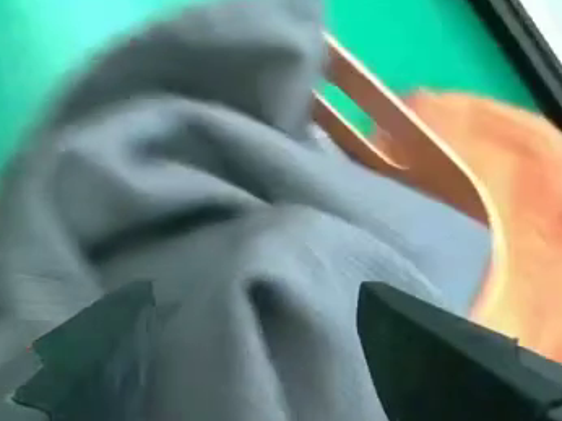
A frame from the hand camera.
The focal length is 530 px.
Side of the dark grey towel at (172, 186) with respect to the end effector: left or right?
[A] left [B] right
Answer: [A] left
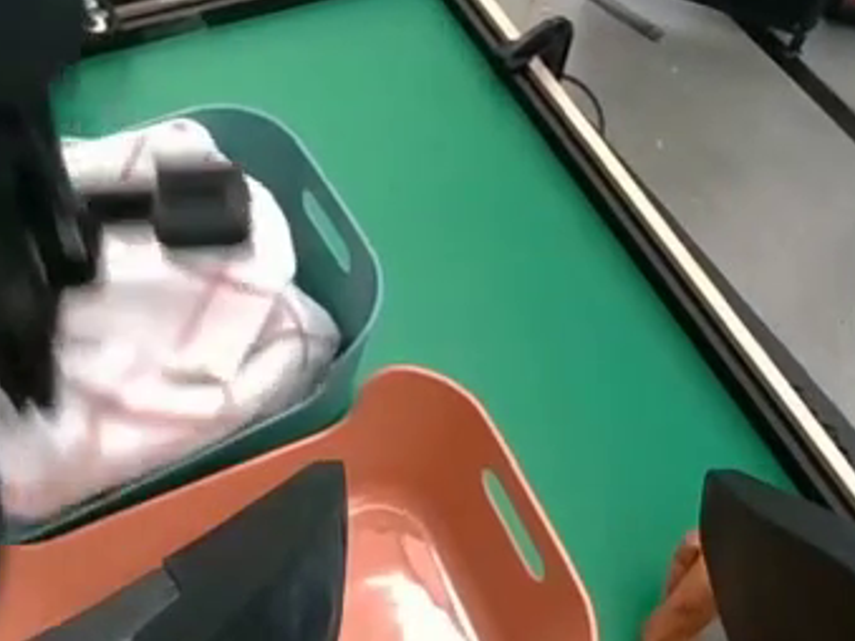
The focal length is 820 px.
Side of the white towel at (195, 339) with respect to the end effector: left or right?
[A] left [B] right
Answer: [A] left
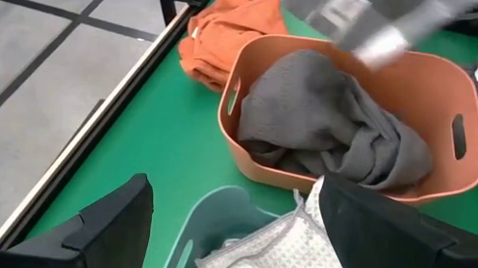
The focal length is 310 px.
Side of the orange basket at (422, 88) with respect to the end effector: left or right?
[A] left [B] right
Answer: [B] right
